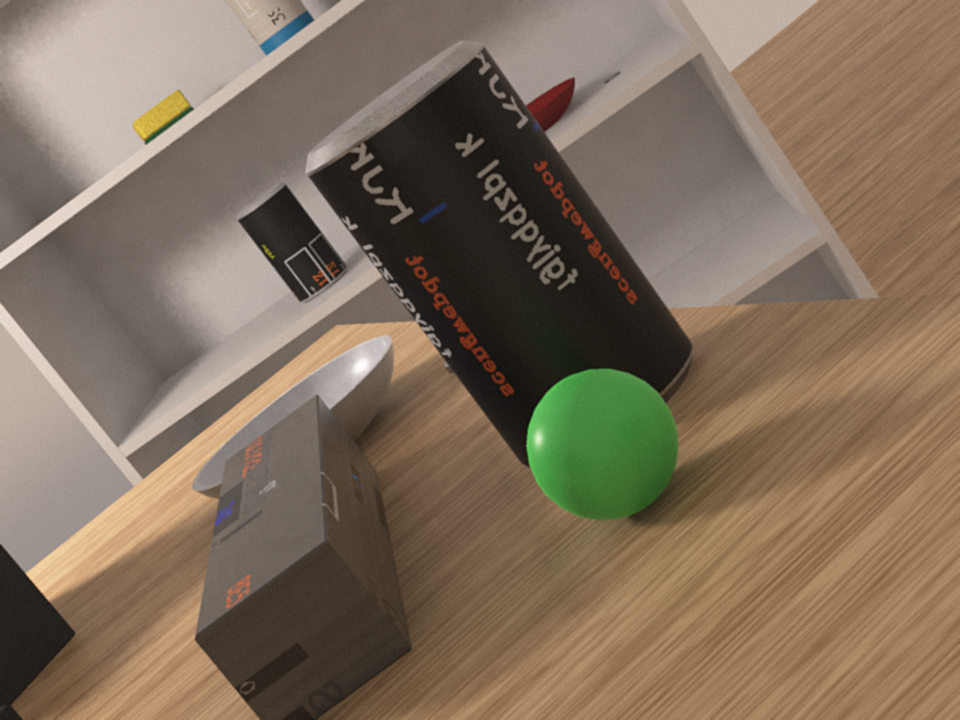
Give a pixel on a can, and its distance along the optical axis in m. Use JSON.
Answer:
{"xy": [493, 241], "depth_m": 0.467}

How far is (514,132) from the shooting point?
0.473m

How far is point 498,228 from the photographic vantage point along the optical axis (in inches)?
18.39

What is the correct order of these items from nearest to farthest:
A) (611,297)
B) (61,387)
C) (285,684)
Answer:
(285,684)
(611,297)
(61,387)

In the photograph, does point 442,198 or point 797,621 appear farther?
point 442,198

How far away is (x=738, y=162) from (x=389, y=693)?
1.561 meters

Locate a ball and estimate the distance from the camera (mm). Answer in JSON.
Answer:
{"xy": [602, 444], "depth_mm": 407}

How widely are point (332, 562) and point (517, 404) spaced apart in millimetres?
81

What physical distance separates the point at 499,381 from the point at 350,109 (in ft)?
4.799

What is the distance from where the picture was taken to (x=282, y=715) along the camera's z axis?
44.5cm

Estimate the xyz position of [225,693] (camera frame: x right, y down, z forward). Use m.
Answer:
(-0.082, 0.107, 0.519)

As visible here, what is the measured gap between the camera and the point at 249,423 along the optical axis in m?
0.769

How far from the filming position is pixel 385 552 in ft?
1.697

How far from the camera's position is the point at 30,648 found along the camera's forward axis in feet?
2.334

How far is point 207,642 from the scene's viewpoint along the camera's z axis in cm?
43.9

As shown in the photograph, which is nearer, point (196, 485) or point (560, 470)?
point (560, 470)

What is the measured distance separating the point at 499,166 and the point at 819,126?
3975 millimetres

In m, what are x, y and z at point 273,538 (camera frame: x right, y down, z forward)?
(-0.061, 0.052, 0.476)

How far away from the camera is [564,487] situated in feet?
1.358
